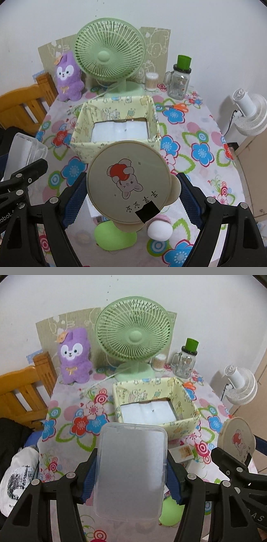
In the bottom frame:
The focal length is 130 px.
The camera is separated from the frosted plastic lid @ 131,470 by 3in.
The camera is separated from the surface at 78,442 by 12in.
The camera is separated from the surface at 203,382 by 22in.
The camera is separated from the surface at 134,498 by 3in.
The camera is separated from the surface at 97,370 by 21in.
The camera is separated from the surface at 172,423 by 10in.
